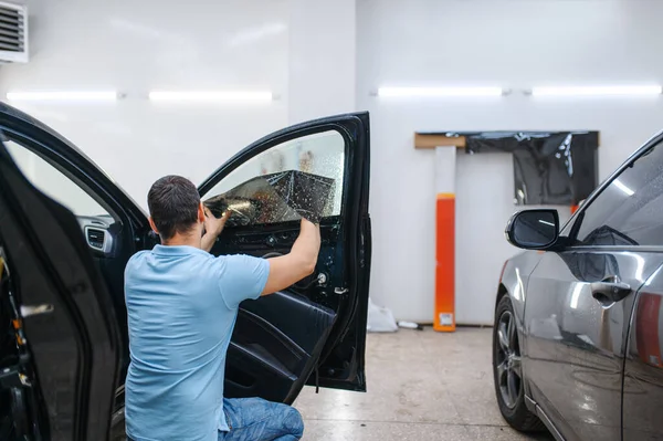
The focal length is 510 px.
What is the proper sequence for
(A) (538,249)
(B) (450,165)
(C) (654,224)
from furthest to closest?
(B) (450,165)
(A) (538,249)
(C) (654,224)

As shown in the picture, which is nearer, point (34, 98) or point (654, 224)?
point (654, 224)

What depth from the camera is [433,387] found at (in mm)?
3908

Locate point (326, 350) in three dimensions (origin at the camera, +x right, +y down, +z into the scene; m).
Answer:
(-0.02, 0.61, 2.41)

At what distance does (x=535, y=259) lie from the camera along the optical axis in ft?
8.92

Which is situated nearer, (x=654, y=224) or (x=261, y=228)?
(x=654, y=224)

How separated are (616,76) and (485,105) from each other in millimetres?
1564

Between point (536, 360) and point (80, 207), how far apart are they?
237 cm

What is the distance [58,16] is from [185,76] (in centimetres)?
178

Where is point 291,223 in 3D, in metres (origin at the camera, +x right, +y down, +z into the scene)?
(-0.18, 0.01, 2.32)

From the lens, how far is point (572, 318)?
194cm

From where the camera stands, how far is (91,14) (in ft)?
21.0

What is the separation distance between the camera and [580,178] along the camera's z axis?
593 cm

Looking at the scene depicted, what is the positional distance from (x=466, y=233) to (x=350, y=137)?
14.1 feet

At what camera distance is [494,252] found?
244 inches

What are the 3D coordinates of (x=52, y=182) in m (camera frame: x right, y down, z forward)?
(-1.88, -0.25, 3.46)

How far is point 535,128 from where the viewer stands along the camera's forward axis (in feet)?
20.1

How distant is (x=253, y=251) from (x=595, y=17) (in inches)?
223

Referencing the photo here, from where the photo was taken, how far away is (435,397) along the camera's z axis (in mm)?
3686

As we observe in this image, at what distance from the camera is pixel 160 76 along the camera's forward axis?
6.37m

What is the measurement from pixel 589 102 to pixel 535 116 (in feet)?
2.12

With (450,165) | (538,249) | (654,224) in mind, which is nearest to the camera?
(654,224)

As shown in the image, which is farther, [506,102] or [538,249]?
[506,102]
